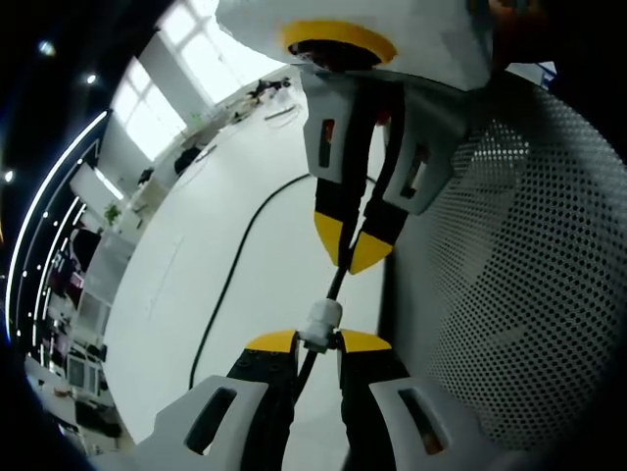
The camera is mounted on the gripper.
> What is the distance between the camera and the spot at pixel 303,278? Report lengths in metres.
0.298 metres
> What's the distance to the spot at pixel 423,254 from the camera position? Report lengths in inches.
9.3 inches
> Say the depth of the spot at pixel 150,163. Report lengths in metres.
2.986 metres
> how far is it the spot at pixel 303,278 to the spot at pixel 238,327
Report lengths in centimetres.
13.4 centimetres
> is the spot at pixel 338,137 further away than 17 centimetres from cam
no
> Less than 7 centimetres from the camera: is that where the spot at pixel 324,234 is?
no
